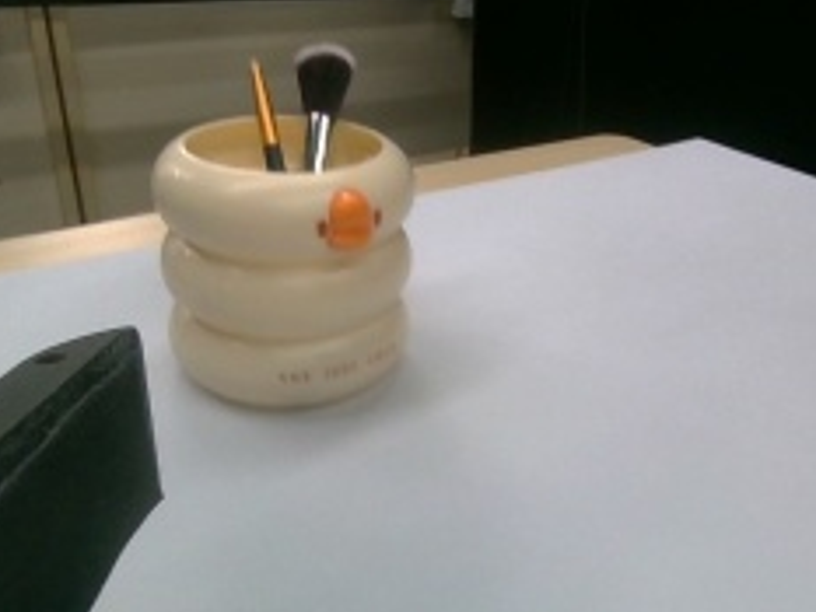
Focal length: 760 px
[request] How far should the jaws open to grab the cup at (285, 253)? Reply in plain English.
[reply] I'd put it at 9.5 cm.
[request] Which has the larger distance to the camera, the makeup brush at (320, 64) or the cup at (285, 253)? Reply in plain English.
[reply] The makeup brush is farther.
